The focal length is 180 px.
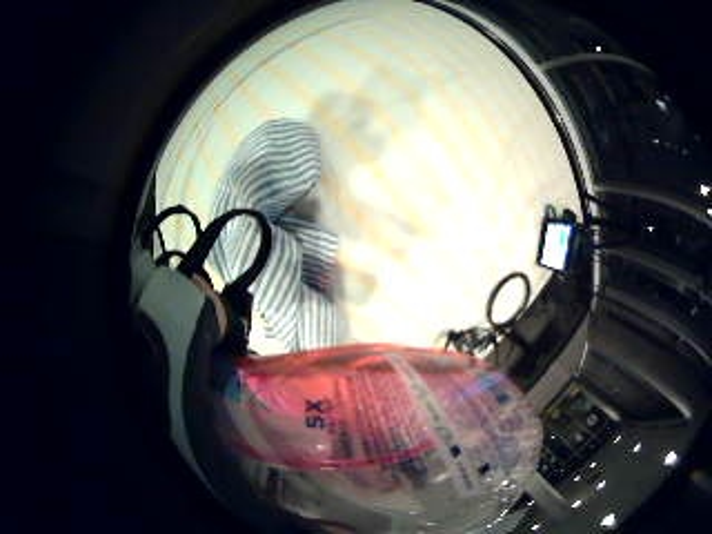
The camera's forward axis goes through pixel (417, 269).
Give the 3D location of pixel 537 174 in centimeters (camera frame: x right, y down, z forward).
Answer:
(29.0, -22.9, 33.9)

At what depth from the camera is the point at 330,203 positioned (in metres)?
0.24

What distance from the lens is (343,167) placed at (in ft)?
0.76

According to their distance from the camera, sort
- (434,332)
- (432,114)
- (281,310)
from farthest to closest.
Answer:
(434,332)
(432,114)
(281,310)

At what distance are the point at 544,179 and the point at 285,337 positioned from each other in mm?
604

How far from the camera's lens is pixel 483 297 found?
0.38m

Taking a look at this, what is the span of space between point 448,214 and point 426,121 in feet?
0.57

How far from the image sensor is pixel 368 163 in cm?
24.1

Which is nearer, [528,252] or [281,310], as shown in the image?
[281,310]

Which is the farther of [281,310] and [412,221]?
[412,221]

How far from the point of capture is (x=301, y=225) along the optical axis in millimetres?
220

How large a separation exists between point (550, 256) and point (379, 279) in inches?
15.45

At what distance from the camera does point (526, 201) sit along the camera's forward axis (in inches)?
13.54

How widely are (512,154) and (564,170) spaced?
24.2cm

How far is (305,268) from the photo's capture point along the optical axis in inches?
9.44

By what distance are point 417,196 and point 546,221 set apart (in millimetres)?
335

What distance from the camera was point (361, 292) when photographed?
0.956 ft

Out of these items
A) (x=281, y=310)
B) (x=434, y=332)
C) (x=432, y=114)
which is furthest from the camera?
(x=434, y=332)

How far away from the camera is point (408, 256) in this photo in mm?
299

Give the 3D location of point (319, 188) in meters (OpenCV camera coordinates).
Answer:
(-0.147, -0.122, 0.230)

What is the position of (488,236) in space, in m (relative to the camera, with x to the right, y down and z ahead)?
(0.138, -0.063, 0.335)

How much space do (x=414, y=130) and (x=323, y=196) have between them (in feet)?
0.60

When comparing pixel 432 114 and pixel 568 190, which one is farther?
pixel 568 190
